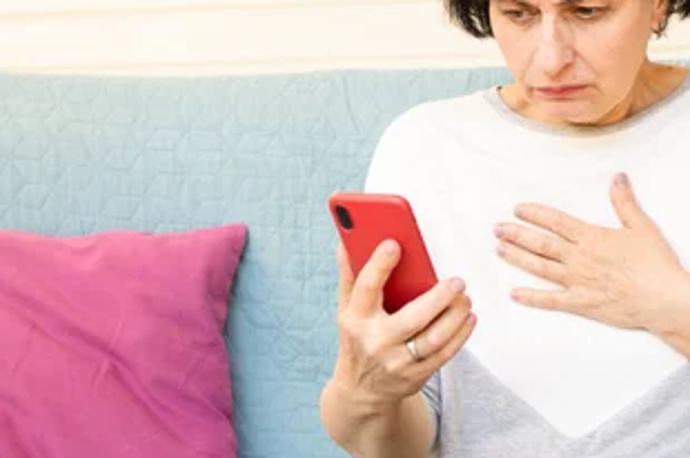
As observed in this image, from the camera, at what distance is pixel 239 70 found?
3.10 metres

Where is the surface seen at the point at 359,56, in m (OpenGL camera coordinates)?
(0.03, 0.32, -3.07)

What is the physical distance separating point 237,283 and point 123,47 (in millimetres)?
1043

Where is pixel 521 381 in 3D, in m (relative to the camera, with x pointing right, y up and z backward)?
(0.19, -0.16, -1.77)

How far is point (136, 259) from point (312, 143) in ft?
0.97

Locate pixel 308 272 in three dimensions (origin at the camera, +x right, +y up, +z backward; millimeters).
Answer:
(-50, -58, -2210)

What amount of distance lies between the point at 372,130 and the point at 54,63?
1.13 meters

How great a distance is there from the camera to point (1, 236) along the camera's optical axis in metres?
2.16

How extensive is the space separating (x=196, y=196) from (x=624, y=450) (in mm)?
788

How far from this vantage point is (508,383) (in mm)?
1778

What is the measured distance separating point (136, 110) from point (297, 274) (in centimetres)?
35

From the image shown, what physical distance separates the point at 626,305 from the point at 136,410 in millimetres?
676

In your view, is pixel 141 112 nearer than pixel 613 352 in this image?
No

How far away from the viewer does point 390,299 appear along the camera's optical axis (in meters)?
1.59

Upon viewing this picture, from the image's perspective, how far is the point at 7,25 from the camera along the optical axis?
3188mm

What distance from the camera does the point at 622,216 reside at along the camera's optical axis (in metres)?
1.76

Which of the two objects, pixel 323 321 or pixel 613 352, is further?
pixel 323 321

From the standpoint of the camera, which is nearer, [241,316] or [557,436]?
[557,436]

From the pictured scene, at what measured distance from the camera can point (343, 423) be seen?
1701 mm

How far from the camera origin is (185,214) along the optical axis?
2.26 metres

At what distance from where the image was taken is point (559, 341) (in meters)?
1.77
